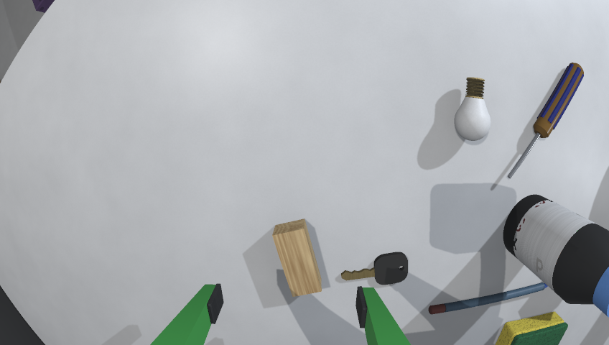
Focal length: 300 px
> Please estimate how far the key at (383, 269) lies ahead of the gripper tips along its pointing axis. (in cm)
6.0 cm ahead.
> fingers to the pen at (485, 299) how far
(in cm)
It measures 16.9 cm.
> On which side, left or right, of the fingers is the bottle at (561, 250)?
Easy: right.
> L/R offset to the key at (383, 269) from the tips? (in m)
For the key at (383, 269): 0.059 m right.
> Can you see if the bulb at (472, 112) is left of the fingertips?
No
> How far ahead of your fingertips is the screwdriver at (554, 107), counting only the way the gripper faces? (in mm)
52 mm along the approach axis.
